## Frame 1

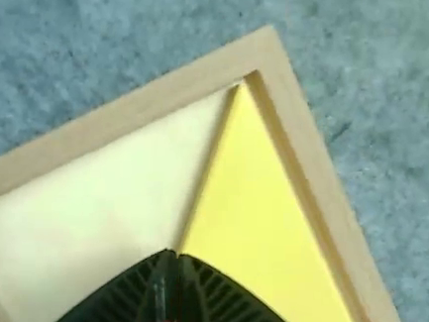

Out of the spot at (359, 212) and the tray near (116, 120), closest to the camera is the tray near (116, 120).
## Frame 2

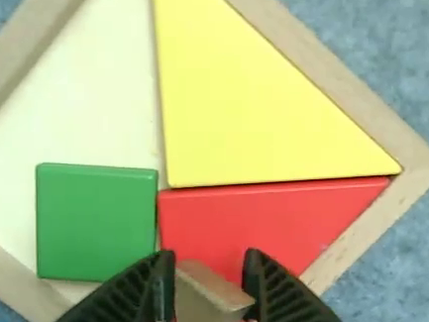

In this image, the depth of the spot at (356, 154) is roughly five inches.
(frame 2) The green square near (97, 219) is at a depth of five inches.
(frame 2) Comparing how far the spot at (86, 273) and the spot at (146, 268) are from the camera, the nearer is the spot at (146, 268).
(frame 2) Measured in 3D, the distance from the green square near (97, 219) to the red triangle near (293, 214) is two inches.
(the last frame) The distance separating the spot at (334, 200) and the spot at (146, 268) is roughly two inches.
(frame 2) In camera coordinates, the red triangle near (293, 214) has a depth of five inches.
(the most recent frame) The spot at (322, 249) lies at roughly five inches from the camera.
